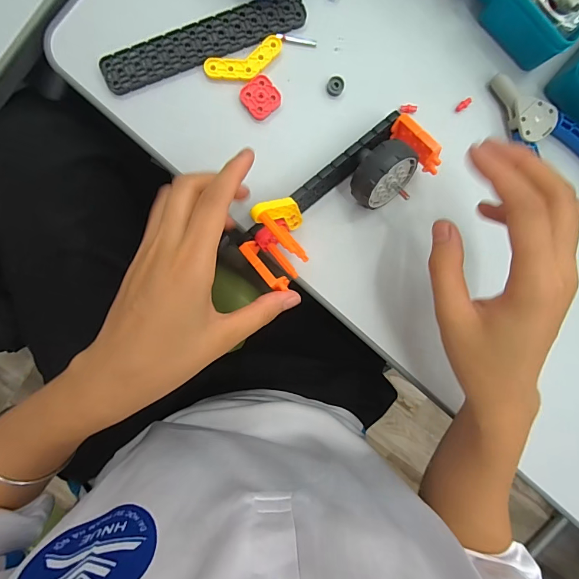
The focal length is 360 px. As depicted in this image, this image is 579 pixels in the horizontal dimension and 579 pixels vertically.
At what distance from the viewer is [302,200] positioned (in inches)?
10.56

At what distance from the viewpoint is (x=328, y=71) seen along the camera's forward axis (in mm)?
275

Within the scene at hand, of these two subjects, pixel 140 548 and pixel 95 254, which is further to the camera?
pixel 95 254

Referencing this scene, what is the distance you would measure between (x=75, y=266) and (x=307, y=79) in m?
0.24

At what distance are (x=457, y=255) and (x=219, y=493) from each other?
0.739ft

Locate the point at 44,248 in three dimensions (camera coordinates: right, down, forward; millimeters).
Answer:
(-198, -33, 298)

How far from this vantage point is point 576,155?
0.29 m

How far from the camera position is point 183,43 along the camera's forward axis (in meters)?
0.26

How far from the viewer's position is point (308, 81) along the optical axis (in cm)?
27.4

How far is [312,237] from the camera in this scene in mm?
288

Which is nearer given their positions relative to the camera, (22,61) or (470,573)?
(470,573)

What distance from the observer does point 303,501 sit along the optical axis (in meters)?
0.25

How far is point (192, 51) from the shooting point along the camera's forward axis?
264 millimetres

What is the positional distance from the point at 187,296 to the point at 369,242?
0.15 meters

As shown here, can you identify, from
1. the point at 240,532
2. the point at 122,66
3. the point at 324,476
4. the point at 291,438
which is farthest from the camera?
the point at 291,438

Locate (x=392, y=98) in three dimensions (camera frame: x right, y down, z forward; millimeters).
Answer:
(80, -147, 279)

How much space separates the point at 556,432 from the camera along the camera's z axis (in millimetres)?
444

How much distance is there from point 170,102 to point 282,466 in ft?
0.96

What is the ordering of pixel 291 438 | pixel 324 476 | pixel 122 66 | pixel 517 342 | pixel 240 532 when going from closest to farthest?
pixel 517 342, pixel 240 532, pixel 122 66, pixel 324 476, pixel 291 438

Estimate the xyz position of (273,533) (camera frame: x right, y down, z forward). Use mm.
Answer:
(-10, 154, 229)

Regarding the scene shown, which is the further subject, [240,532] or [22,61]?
[22,61]

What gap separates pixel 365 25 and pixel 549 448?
1.675 ft

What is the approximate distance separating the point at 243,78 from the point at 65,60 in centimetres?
12.7
